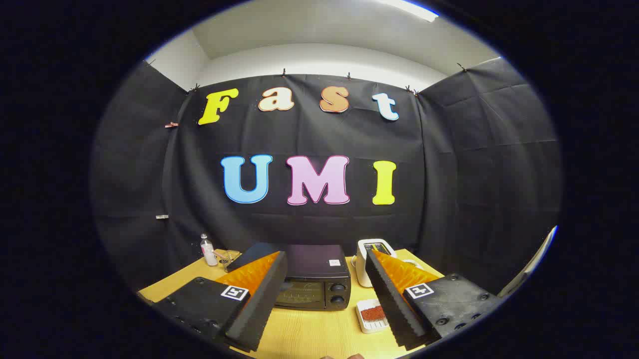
Out of the small bottle at 207,251 and the toaster oven at 314,284, closest to the camera is the toaster oven.
The distance between the lens and the spot at 336,94 is 94.3 cm.
The picture puts the spot at 235,185 at a depth of 85.0 cm.
Of the spot at 346,274 and the spot at 420,114, the camera is closer to the spot at 346,274.
The spot at 443,161 is at a depth of 87.6 cm.
